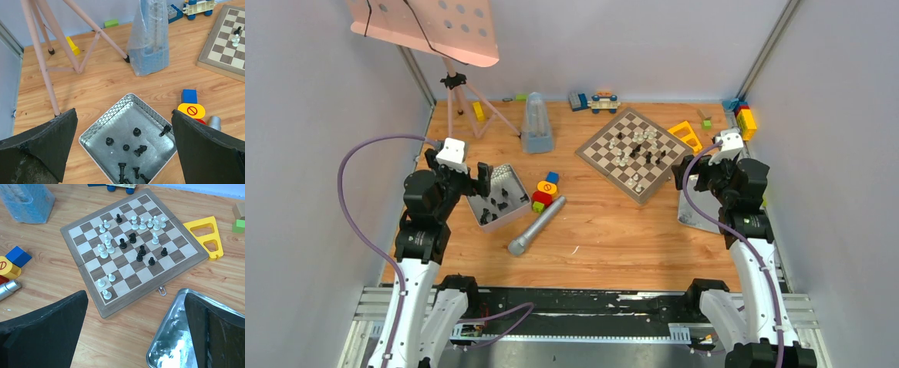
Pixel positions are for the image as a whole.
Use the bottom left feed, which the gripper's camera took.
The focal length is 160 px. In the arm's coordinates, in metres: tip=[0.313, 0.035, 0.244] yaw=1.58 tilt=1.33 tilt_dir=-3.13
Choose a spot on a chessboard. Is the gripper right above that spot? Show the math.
Chessboard: pixel (128, 282)
Going straight down, the gripper lands at: (143, 330)
Error right in the picture ≈ -0.032 m
Error up in the picture ≈ 0.101 m
Picture right, in the arm's axes = (cos(yaw), sin(yaw)) = (cos(1.58), sin(1.58)) = (-0.009, 1.000)
Picture up, in the arm's axes = (-sin(yaw), cos(yaw)) = (-1.000, -0.009)
Move = error right * picture right + error up * picture up = -0.032 * (-0.009, 1.000) + 0.101 * (-1.000, -0.009) = (-0.101, -0.033) m
Target = tip + move = (0.313, 0.035) + (-0.101, -0.033) = (0.212, 0.002) m
Length of the move = sqrt((-0.101)^2 + (-0.033)^2) = 0.106 m
Lined up (within 0.02 m)? 0.106 >= 0.02, so no
